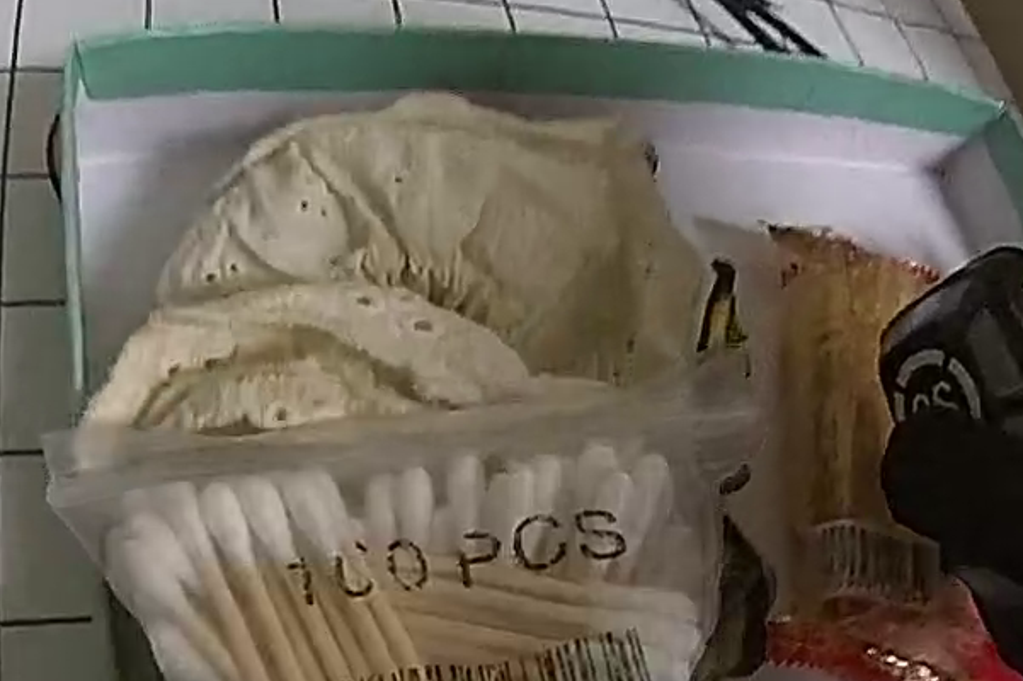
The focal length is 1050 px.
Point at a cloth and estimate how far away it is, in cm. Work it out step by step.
Location: (540, 232)
Endpoints: (225, 183), (704, 269)
Span in pixels = sqrt((704 - 225)**2 + (269 - 183)**2) = 487 px
Actual span ~ 7.5 cm
Distance from the camera = focal length * actual span / span in pixels = 1050 * 7.5 / 487 = 16.2 cm
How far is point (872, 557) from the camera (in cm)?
16.7
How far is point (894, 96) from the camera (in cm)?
22.6
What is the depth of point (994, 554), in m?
0.13
